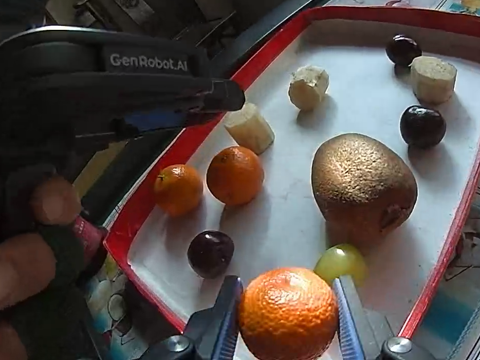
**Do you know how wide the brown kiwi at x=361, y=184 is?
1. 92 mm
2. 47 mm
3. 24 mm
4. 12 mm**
2.

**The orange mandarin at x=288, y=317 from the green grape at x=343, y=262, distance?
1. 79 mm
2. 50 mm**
2.

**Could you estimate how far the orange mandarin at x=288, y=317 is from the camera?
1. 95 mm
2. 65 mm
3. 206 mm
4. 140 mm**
1.

